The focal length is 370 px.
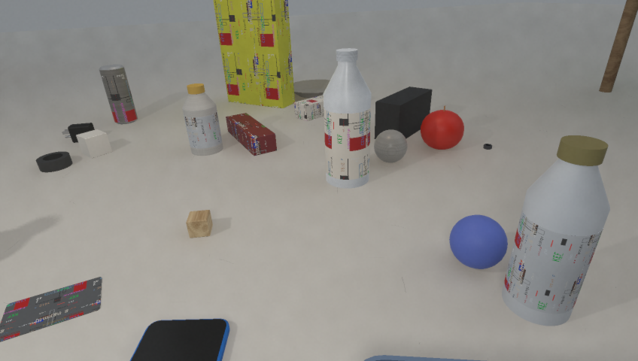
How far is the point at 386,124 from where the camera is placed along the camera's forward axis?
72.1cm

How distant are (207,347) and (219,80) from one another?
45.81 inches

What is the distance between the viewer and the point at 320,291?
37.7 centimetres

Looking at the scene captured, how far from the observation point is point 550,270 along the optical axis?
304 millimetres

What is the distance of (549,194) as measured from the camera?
289 mm

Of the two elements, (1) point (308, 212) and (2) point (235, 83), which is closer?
(1) point (308, 212)

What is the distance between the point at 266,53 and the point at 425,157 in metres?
0.500

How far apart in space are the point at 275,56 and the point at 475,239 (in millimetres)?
709

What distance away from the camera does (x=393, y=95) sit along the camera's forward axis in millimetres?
755

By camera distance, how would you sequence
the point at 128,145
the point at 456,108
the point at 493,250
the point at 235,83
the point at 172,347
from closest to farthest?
the point at 172,347 < the point at 493,250 < the point at 128,145 < the point at 456,108 < the point at 235,83

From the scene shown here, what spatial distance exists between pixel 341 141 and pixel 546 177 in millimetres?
288

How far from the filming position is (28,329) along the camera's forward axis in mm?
347

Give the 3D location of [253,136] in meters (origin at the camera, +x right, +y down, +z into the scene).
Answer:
(-0.121, -0.082, 0.689)

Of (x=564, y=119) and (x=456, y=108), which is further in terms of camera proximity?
(x=456, y=108)

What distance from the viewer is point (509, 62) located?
1.423 m

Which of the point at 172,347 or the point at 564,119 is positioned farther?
the point at 564,119

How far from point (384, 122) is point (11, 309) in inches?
23.96

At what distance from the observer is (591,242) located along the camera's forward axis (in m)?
0.289

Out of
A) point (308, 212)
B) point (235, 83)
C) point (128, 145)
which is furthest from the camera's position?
point (235, 83)

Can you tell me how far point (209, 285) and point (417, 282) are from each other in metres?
0.218

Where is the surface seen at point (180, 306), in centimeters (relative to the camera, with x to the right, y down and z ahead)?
(-13.7, 12.4, 36.6)

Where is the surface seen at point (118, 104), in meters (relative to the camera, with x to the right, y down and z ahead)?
(-0.475, -0.181, 0.879)

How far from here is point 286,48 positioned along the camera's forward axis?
93.5 cm
